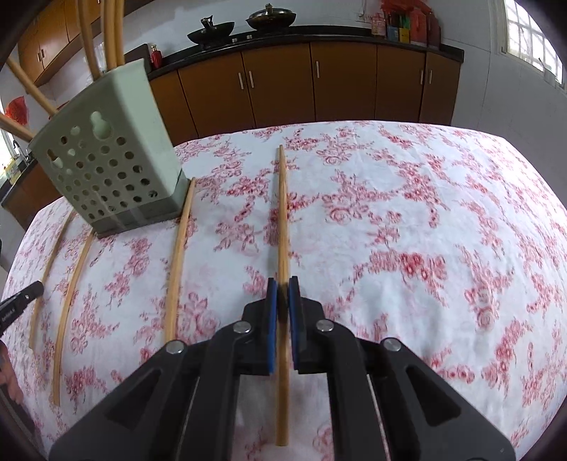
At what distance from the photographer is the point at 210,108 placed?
1.090 m

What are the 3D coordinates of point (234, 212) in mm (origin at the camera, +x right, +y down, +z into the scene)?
(-40, -16, 179)

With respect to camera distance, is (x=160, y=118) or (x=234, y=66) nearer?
(x=160, y=118)

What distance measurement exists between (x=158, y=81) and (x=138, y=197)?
1.250m

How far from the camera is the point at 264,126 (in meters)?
1.235

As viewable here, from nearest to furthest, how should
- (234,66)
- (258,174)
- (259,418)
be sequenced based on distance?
(259,418), (258,174), (234,66)

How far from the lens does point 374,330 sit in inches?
4.18

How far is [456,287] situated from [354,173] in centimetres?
13.7

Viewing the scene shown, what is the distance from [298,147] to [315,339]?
8.30 inches

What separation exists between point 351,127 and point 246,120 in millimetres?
1115

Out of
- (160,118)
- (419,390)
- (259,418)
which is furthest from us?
(160,118)

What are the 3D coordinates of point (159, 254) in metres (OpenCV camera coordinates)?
(-0.101, 0.019, 0.158)

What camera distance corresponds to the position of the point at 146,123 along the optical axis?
12.8 cm

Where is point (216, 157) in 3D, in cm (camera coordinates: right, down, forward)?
(-8.0, -8.8, 24.2)

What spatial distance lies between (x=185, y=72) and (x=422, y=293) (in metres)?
1.360

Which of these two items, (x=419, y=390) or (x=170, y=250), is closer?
(x=419, y=390)

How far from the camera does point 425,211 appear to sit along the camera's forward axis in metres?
0.157

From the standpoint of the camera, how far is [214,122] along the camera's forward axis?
45.95 inches

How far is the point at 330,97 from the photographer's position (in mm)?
1109

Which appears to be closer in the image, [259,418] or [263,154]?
[259,418]

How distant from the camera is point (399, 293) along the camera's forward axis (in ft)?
0.386

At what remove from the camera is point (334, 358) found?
61 mm

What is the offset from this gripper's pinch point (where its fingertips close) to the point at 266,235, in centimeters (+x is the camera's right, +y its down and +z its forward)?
(-1.3, -3.4, 3.0)

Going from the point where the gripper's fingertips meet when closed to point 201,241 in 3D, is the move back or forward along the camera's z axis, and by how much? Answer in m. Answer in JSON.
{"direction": "forward", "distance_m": 0.033}

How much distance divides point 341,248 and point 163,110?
1.388m

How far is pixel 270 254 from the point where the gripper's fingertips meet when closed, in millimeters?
30

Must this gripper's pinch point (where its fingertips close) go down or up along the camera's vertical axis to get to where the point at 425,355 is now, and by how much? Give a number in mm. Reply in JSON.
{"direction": "down", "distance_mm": 34}
